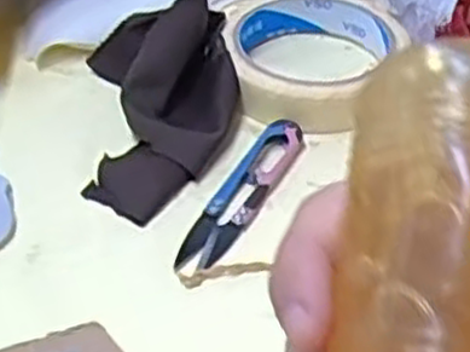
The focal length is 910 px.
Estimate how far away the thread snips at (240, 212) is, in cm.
40.7
